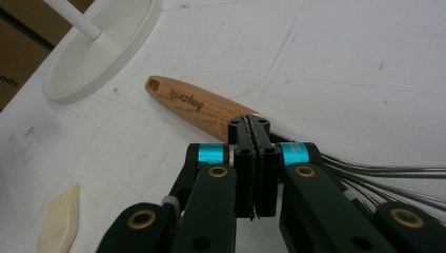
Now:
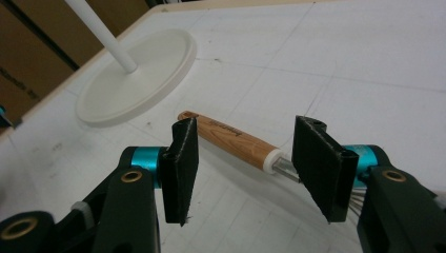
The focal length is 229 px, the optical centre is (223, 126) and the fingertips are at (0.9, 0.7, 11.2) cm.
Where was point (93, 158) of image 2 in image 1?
[62, 137]
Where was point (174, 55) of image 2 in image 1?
[137, 10]
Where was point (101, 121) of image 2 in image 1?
[67, 96]
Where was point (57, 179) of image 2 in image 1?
[30, 164]
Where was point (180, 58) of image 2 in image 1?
[144, 12]
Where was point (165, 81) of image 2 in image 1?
[129, 40]
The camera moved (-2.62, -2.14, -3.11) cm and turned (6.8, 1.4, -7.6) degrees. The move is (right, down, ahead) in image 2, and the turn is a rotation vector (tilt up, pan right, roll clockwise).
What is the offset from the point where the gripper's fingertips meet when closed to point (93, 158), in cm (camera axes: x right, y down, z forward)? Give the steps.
Same point in image 1: (62, 137)
Lens distortion: small
With the camera's turn undone = (62, 137) rotated by (-6.8, -1.4, 7.6) degrees = (50, 142)
Disparity in x = 50 − 93 = -43 px
Pixels from centre = 50 − 223 = -173 px
Depth = (focal length × move right − pixels from centre × move ahead) / disparity = (229 × (-2.62) − (-173) × (-3.11)) / (-43) = (-599.98 − 538.03) / (-43) = -1138.01 / (-43) = 26.5 cm
Right of the camera ≈ -15.2 cm
Down from the camera ≈ 3.8 cm
From the fingertips = (right, down, depth) − fingertips = (-15.2, 3.8, 26.5) − (0.9, 0.7, 11.2) = (-16.1, 3.1, 15.3) cm
If I closed now, would that point be between the fingertips? no
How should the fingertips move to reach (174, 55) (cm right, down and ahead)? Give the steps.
Same point in image 1: (137, 10)
Lens distortion: small
With the camera's turn undone = (137, 10) rotated by (-6.8, -1.4, 7.6) degrees = (149, 31)
Disparity in x = 149 − 174 = -25 px
Pixels from centre = 149 − 223 = -74 px
Depth = (focal length × move right − pixels from centre × move ahead) / disparity = (229 × (-2.62) − (-74) × (-3.11)) / (-25) = (-599.98 − 230.14) / (-25) = -830.12 / (-25) = 33.2 cm
Right of the camera = (x − centre x) × depth / focal length = (174 − 223) × 33.2 / 229 = -7.1 cm
Down from the camera = (y − centre y) × depth / focal length = (55 − 126) × 33.2 / 229 = -10.3 cm
From the fingertips = (right, down, depth) − fingertips = (-7.1, -10.3, 33.2) − (0.9, 0.7, 11.2) = (-8.0, -11.0, 22.0) cm
If I closed now, would that point be between the fingertips? no
